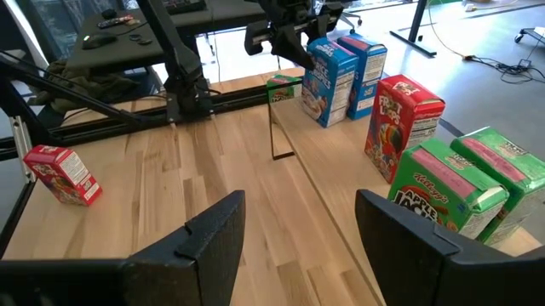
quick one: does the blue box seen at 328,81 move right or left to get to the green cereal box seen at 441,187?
right
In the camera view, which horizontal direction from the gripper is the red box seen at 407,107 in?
right
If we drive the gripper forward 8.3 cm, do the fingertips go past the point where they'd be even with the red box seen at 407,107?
no
